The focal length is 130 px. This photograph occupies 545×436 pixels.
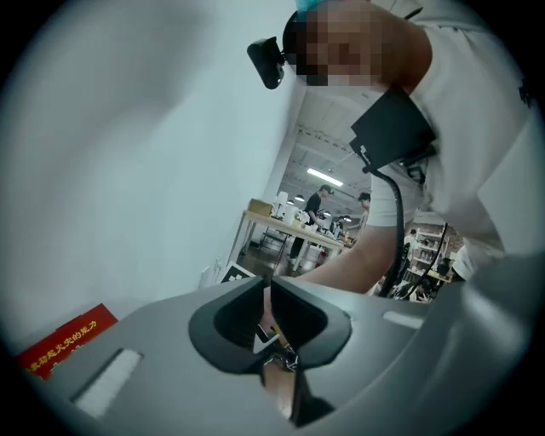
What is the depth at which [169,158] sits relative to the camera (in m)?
0.206

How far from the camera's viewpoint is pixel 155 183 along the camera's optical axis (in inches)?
7.63

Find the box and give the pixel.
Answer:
(65, 338)

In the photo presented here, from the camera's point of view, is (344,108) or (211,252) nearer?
(211,252)

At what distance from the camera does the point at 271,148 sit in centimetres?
127.9

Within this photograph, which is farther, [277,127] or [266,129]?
[277,127]

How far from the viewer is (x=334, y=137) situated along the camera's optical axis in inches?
91.37

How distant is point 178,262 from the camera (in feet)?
1.125

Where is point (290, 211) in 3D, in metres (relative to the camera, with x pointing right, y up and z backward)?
(0.183, 0.051, -1.250)

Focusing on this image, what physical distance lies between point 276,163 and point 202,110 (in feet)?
6.839

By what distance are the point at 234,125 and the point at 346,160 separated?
3.094m

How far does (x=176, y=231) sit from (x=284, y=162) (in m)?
2.225

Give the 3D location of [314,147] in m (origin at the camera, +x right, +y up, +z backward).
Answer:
(0.927, 1.509, -2.534)

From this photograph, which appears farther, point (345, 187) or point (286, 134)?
point (345, 187)

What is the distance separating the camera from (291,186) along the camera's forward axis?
11.954ft

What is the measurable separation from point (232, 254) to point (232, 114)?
3.110 feet

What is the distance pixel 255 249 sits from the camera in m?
2.094

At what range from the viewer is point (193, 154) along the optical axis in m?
0.274
